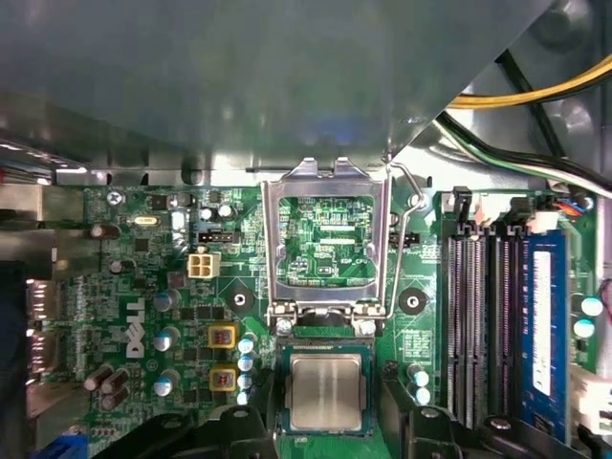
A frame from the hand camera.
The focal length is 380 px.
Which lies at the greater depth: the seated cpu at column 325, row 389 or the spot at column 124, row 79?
the seated cpu at column 325, row 389

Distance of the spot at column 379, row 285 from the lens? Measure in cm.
roughly 15.9 cm

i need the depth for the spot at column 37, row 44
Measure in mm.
roughly 61 mm

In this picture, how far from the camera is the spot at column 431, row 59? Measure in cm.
roughly 6.4 cm

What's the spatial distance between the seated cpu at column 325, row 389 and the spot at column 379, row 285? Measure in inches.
roughly 1.9 in

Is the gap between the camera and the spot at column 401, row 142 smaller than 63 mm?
no

